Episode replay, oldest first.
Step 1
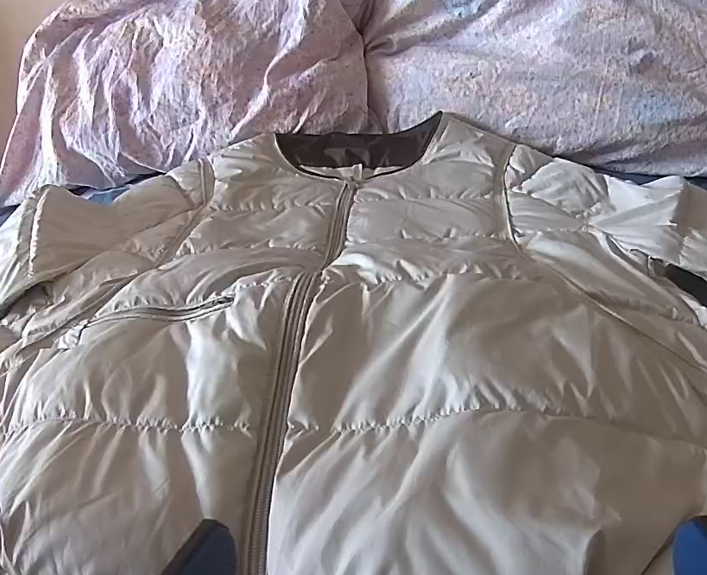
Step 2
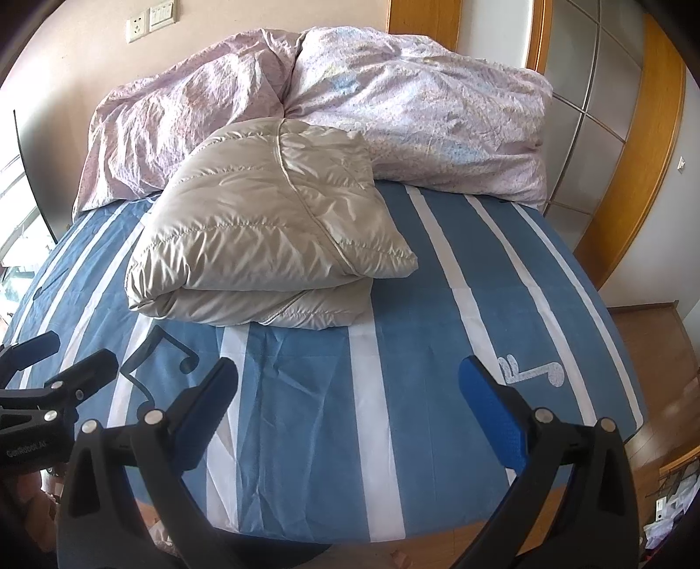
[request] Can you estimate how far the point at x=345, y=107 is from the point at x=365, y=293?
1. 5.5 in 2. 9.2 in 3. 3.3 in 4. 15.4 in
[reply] 4. 15.4 in
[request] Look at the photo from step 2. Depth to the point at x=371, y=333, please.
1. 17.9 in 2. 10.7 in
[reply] 2. 10.7 in
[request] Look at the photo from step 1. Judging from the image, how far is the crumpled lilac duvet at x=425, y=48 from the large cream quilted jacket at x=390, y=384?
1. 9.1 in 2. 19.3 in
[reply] 2. 19.3 in
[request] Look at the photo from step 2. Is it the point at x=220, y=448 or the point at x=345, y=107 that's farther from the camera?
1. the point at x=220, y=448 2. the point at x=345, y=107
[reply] 2. the point at x=345, y=107
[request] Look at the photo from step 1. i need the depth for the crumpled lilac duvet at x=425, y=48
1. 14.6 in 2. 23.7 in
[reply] 2. 23.7 in
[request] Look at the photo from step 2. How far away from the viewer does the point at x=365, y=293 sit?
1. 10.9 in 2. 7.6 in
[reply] 1. 10.9 in
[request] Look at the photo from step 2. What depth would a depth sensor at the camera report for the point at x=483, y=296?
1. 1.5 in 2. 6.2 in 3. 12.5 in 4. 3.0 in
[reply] 3. 12.5 in
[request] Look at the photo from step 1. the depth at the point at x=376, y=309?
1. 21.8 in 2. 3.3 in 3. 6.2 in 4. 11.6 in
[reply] 4. 11.6 in
